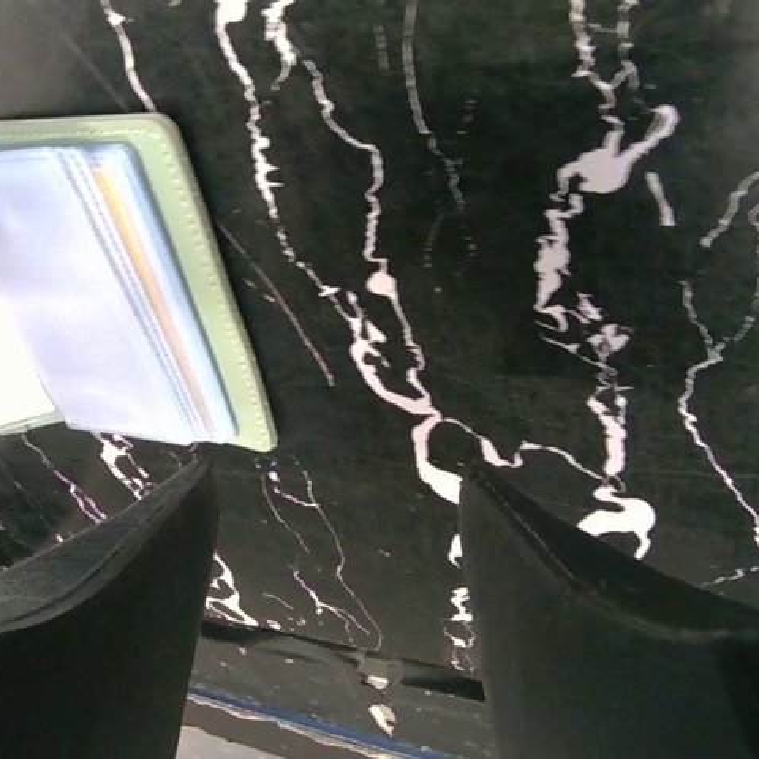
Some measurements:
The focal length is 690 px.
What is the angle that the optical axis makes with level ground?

about 45 deg

